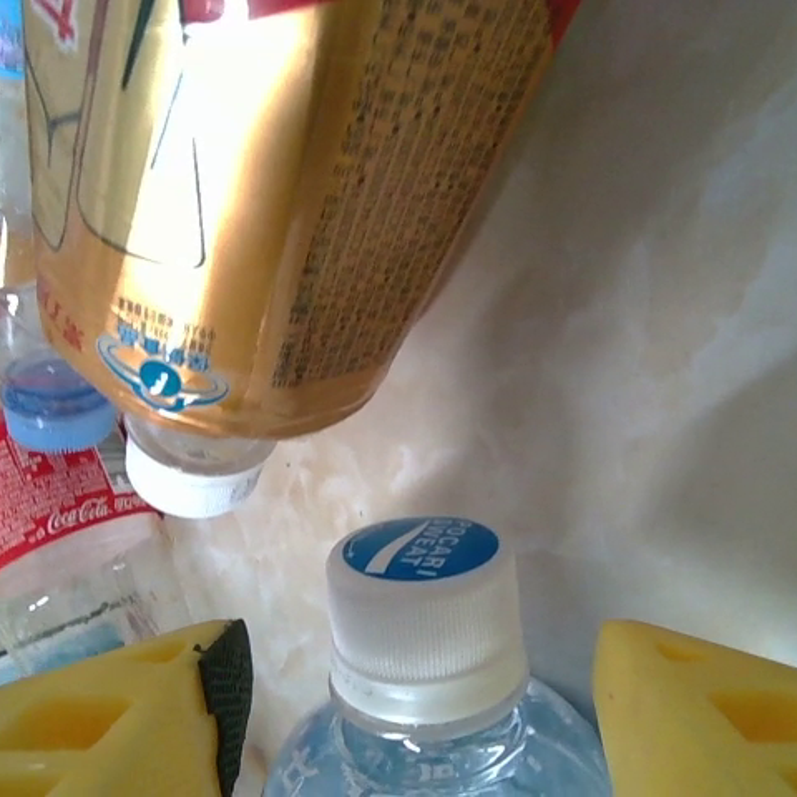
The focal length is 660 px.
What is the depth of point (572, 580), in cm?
12.3
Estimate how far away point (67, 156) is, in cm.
8.3
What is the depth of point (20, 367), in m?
0.19
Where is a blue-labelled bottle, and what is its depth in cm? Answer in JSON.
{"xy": [437, 709], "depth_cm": 9.0}
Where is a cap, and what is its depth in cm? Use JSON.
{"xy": [422, 588], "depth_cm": 8.8}
